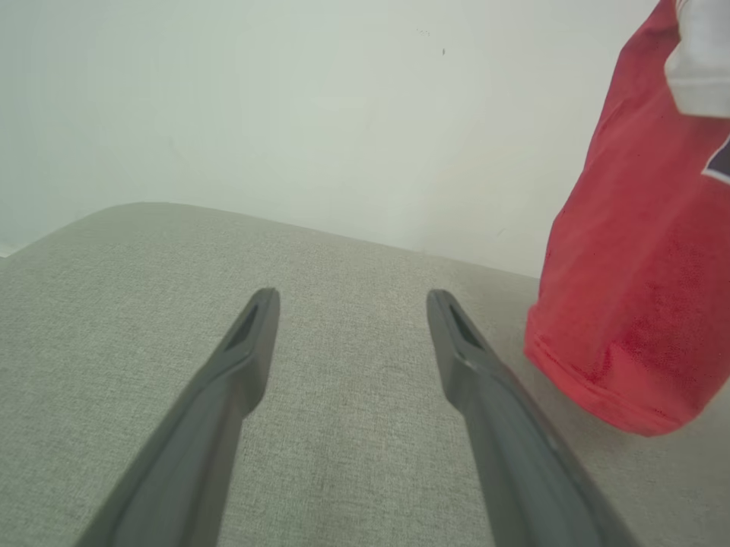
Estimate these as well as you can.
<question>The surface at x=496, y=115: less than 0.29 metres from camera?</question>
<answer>No</answer>
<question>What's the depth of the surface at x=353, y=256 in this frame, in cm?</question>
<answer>41.9 centimetres</answer>
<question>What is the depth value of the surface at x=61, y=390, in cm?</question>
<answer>19.7 centimetres</answer>
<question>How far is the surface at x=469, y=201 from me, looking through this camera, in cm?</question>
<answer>64.0 centimetres</answer>
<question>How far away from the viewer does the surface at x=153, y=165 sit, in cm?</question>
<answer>61.4 centimetres</answer>
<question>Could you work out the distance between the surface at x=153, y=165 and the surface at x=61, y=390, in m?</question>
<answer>0.527 metres</answer>
